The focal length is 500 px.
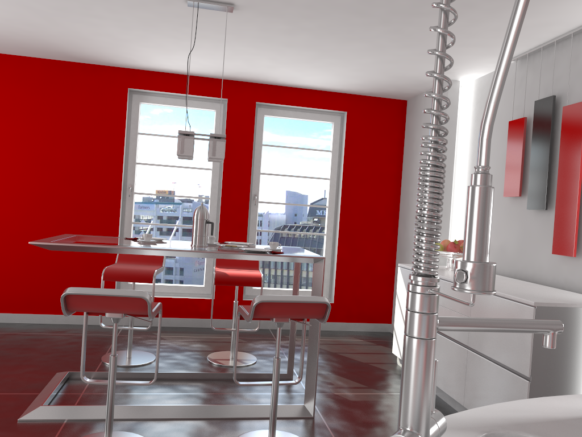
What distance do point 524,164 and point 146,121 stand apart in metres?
3.63

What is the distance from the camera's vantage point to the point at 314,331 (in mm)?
3155

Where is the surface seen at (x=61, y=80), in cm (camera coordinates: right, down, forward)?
(-227, -136, 497)

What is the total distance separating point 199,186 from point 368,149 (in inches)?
74.3

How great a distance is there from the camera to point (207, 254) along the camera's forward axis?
3.00 metres

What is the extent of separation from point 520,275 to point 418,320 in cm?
358

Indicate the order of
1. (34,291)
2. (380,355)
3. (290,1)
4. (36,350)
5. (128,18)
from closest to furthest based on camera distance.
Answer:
1. (290,1)
2. (128,18)
3. (36,350)
4. (380,355)
5. (34,291)

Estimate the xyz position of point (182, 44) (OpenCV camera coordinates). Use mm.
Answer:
(-907, -1454, 4220)

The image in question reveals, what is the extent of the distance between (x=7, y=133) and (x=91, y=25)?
5.52 ft

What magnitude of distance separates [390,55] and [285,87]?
1524mm

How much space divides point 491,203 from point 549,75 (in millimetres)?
3682

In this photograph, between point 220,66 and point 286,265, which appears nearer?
point 220,66

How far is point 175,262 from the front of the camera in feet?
17.5

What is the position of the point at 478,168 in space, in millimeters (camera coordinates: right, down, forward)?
(198, -53, 531)

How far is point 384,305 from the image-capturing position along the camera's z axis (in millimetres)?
5649

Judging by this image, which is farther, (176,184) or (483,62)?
(176,184)

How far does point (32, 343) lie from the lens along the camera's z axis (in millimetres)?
4294

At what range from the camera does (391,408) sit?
338cm

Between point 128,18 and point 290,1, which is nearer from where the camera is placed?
point 290,1

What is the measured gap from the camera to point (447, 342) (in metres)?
3.50

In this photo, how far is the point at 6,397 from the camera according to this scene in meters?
3.12

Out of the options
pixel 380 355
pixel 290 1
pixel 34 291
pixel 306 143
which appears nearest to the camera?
pixel 290 1

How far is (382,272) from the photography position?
5637 mm
